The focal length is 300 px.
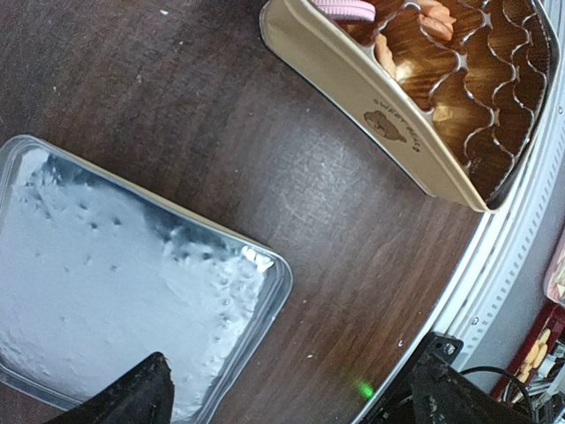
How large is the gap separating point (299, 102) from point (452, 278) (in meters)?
0.206

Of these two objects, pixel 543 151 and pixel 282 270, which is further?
pixel 543 151

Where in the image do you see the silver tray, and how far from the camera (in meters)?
(106, 291), 0.150 meters

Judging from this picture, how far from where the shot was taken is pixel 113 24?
0.376ft

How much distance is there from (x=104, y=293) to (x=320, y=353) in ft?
0.525

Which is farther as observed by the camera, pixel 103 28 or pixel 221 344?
pixel 221 344

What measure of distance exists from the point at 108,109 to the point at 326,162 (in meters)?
0.128

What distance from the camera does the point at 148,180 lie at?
0.145 metres

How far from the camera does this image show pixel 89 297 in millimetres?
147

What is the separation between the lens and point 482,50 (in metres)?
0.138

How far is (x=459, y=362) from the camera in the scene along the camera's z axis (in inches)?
11.44

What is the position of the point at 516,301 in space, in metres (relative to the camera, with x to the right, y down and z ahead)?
(0.297, 0.105, 0.301)

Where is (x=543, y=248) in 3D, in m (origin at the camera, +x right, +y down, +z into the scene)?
(0.336, 0.036, 0.294)

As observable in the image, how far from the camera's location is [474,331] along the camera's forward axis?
0.281 metres

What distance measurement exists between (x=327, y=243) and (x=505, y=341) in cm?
35.2

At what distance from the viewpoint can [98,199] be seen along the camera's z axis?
0.445 feet

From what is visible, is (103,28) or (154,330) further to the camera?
(154,330)

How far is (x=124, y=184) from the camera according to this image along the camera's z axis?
13.6 centimetres
